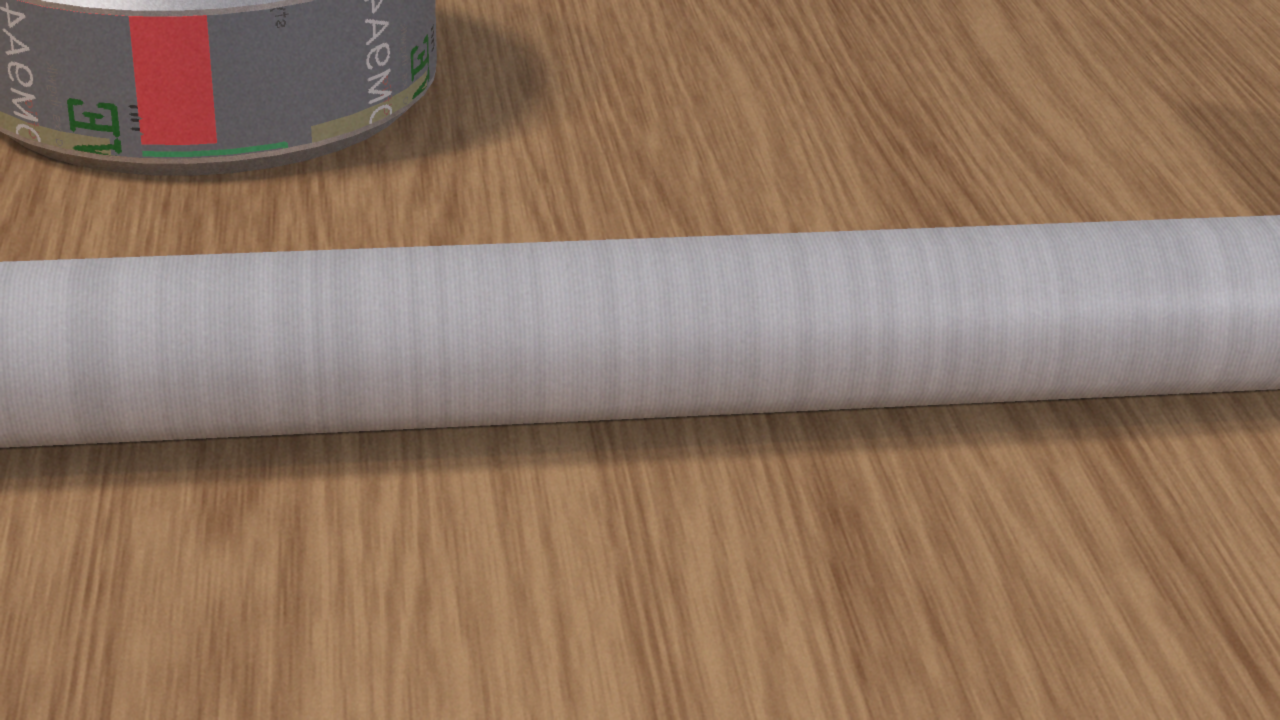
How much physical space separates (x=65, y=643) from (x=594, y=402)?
0.249 ft

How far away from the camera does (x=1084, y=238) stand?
0.302 m

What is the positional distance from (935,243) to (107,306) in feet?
0.361

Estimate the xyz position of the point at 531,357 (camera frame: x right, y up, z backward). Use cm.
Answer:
(-1.4, 0.0, -28.9)

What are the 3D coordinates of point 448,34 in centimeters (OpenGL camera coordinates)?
(-3.8, 6.4, -43.6)

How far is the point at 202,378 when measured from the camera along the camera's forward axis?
285mm

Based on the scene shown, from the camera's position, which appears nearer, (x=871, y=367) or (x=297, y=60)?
(x=871, y=367)

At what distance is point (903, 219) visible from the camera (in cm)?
36.5

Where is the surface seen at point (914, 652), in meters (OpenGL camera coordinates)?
(0.032, -0.035, -0.261)

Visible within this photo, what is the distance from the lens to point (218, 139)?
0.369 metres

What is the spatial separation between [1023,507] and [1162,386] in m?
0.032

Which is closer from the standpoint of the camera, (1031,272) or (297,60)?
(1031,272)

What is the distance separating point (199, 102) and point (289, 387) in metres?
0.095

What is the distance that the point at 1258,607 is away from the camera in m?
0.270

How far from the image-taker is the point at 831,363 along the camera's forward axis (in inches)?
11.59

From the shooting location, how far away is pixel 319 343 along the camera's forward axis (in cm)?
28.5

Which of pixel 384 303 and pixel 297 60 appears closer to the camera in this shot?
pixel 384 303

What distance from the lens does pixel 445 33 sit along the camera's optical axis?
0.437 metres

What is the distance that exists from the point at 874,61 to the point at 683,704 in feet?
0.674

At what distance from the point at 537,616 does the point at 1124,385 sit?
0.302ft

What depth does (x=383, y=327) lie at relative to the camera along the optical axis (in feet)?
0.940
